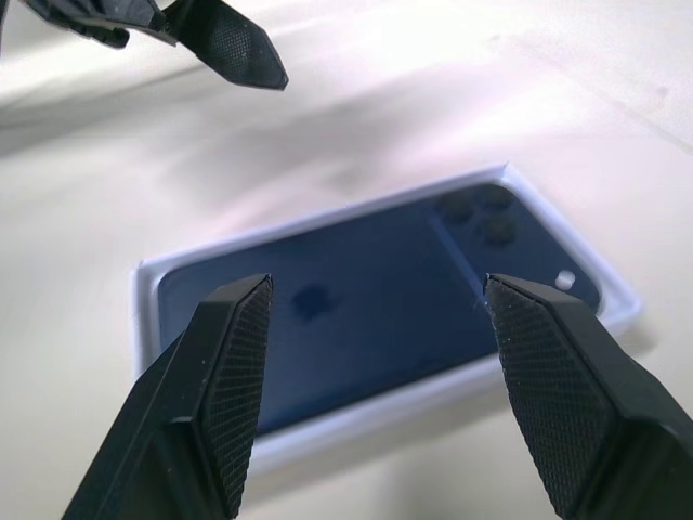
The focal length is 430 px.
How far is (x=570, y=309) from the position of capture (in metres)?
0.07

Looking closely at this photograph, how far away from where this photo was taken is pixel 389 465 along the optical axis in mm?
123

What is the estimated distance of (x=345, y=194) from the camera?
0.22 m

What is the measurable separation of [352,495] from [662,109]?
0.871 feet

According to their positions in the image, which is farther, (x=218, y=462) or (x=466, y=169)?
(x=466, y=169)

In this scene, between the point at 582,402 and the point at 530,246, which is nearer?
the point at 582,402

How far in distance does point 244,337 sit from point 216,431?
18 mm

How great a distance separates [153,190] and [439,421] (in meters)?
0.19

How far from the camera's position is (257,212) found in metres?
0.22

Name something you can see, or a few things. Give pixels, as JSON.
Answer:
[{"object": "phone", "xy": [368, 313]}]

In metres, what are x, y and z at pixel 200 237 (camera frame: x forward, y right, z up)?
(0.206, -0.068, 0.010)

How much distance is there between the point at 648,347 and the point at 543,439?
10.1 cm

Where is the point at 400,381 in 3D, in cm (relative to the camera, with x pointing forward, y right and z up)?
(13.6, 1.9, -3.9)

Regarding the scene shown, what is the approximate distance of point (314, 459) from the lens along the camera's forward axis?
0.419 ft

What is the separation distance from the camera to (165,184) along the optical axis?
240 mm

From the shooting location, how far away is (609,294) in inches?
6.31

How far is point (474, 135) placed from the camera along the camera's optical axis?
24.0cm

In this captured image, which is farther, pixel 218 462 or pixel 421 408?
pixel 421 408
